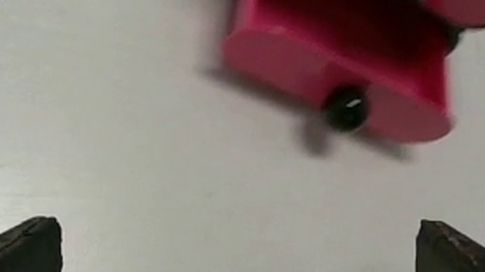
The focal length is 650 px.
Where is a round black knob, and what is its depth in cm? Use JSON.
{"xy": [345, 109], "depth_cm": 40.7}
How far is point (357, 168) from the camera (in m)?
0.45
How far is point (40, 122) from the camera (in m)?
0.34
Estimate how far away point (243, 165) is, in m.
0.40
